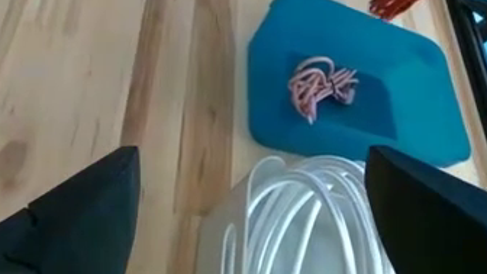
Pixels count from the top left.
> From the wrist camera, does the blue bin at 402,116 show up left or right of the gripper?
Right.
> Forward gap along the gripper's pointing direction between gripper tips and the blue bin at 402,116?
32.0 cm.
